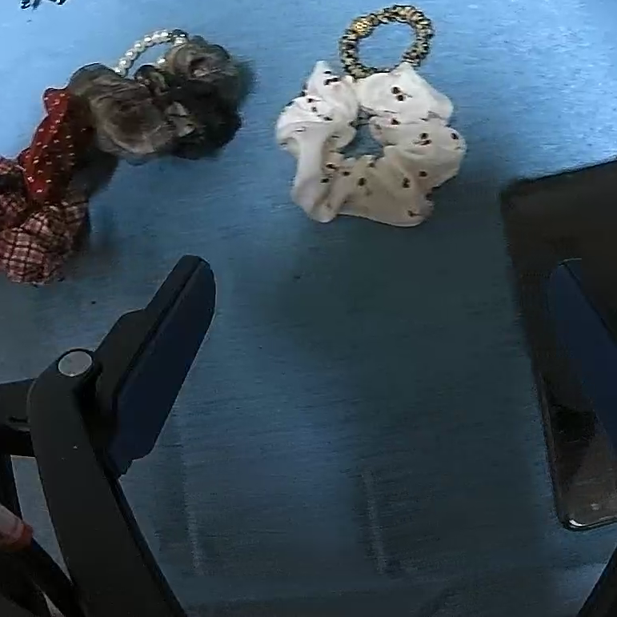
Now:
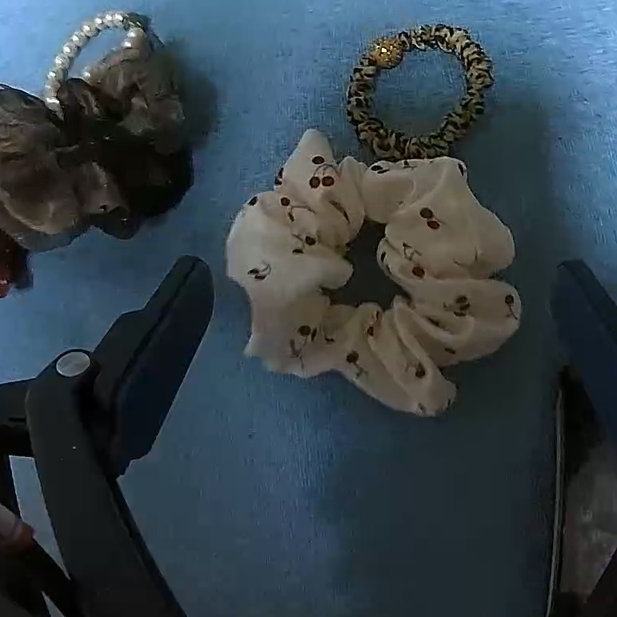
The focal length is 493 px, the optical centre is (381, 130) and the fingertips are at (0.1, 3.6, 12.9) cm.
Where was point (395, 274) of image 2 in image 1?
[382, 126]
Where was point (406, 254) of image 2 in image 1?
[387, 115]
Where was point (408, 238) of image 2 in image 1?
[387, 107]
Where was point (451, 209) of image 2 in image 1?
[413, 89]
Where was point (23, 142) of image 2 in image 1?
[127, 92]
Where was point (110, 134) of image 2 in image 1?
[187, 85]
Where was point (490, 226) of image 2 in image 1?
[436, 95]
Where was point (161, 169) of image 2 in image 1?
[218, 115]
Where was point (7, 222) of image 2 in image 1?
[113, 151]
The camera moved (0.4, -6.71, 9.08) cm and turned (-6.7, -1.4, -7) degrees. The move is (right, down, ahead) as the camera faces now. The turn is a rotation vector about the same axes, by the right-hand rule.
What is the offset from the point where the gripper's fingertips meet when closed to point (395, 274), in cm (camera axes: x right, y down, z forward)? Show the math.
Match in image 1: (382, 126)
Lens distortion: small
With the camera's turn undone = (382, 126) rotated by (6.7, 1.4, 7) degrees = (398, 69)
Parallax in y = 69 − 274 = -205 px
Pixels from centre = 69 − 130 = -61 px
Depth = (focal length × move down − pixels from centre × move ahead) ÷ parallax = (493 × (-6.71) − (-61) × 9.08) ÷ (-205) = (-3308.03 − (-553.88)) ÷ (-205) = -2754.15 ÷ (-205) = 13.4 cm
Right of the camera ≈ 0.4 cm
Down from the camera ≈ 4.1 cm
Offset = (right, down, depth) − fingertips = (0.4, 4.1, 13.4) − (0.1, 3.6, 12.9) = (0.3, 0.5, 0.5) cm
Between the fingers? yes
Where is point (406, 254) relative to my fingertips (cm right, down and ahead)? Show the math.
Match in image 1: (387, 115)
Lens distortion: small
With the camera's turn undone = (387, 115) rotated by (6.7, 1.4, 7) degrees = (405, 59)
Parallax in y = 59 − 254 = -195 px
Pixels from centre = 59 − 130 = -71 px
Depth = (focal length × move down − pixels from centre × move ahead) ÷ parallax = (493 × (-6.71) − (-71) × 9.08) ÷ (-195) = (-3308.03 − (-644.68)) ÷ (-195) = -2663.35 ÷ (-195) = 13.7 cm
Right of the camera = (x − centre x) × depth ÷ focal length = (406 − 381) × 13.7 ÷ 493 = 0.7 cm
Down from the camera = (y − centre y) × depth ÷ focal length = (254 − 130) × 13.7 ÷ 493 = 3.4 cm
Offset = (right, down, depth) − fingertips = (0.7, 3.4, 13.7) − (0.1, 3.6, 12.9) = (0.6, -0.2, 0.8) cm
Between the fingers? maybe
